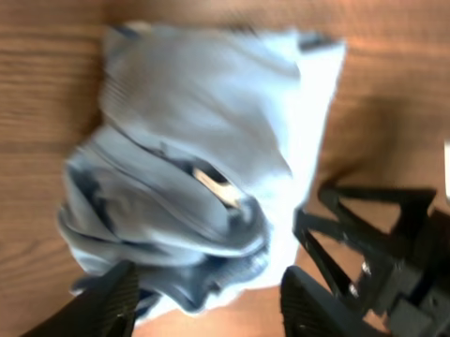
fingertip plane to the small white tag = 8.1 centimetres
